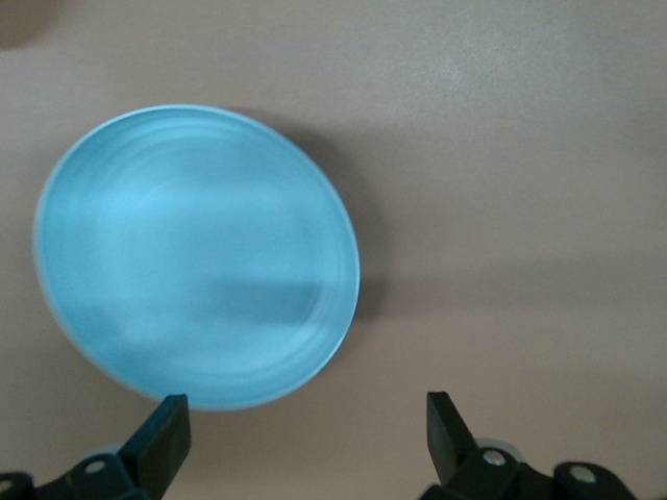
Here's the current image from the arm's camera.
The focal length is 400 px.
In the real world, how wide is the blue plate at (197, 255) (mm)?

Around 210 mm.

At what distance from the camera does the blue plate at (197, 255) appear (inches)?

Around 10.7 in.

